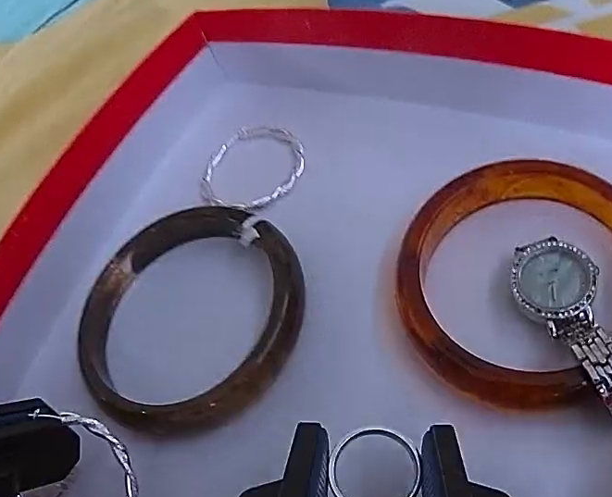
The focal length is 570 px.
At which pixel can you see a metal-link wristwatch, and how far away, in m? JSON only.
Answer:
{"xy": [580, 323], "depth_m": 0.131}

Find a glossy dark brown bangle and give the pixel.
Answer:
(189, 316)

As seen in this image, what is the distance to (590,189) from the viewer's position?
147 millimetres

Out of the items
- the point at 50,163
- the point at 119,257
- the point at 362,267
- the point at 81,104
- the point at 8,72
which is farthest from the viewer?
the point at 8,72

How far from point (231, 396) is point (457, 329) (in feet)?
0.205

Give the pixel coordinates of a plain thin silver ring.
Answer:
(374, 469)

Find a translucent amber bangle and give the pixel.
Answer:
(417, 303)

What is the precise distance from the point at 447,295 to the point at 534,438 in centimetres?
4.5

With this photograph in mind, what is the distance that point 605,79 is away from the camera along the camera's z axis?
15.1cm

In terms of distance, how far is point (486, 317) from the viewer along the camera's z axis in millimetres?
144

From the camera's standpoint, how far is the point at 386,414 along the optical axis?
0.454 ft

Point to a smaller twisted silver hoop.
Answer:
(255, 170)

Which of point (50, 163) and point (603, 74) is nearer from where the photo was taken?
point (603, 74)

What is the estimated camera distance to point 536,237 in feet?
0.499

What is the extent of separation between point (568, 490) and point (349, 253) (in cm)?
9.1

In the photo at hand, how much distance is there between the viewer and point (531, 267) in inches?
5.73

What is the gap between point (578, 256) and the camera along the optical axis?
0.463 ft

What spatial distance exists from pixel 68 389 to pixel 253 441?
2.78 inches

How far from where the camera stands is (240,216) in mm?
183

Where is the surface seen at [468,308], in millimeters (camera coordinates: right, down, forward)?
(43, 16, 146)

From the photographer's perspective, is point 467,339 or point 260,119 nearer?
point 467,339

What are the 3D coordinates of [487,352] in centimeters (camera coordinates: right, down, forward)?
(4.6, 2.6, 13.8)
